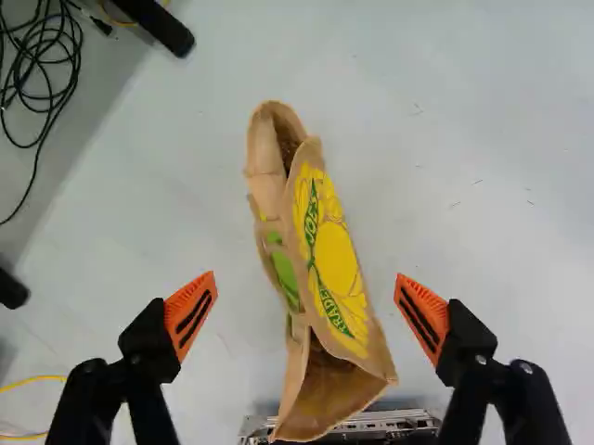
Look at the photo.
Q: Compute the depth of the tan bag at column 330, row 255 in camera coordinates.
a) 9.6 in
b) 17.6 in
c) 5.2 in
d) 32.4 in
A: b
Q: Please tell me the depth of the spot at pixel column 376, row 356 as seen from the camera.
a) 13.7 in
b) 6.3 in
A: a
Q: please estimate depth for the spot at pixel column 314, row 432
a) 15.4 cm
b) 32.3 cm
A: b
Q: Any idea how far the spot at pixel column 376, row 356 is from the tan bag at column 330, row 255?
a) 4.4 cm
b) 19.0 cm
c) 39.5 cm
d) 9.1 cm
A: b
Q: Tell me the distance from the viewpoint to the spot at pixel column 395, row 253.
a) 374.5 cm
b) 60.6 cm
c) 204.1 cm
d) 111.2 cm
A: b
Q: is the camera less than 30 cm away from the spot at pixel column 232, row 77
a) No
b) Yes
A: a
